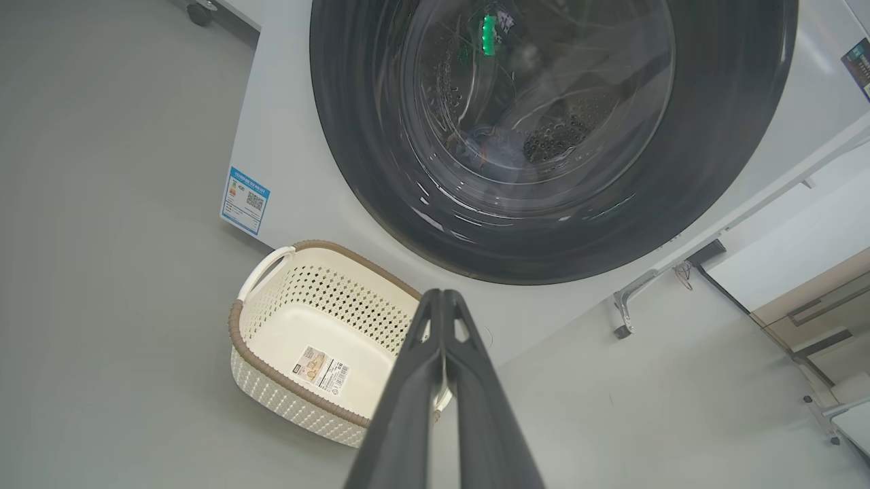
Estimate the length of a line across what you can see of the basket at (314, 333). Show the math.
Actual span: about 24.1 cm
Endpoints: (279, 414), (350, 251)
Span in pixels = sqrt((350 - 279)^2 + (414 - 251)^2) = 178 px
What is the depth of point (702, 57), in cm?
30.5
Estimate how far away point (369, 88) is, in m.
0.388
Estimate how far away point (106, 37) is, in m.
0.677
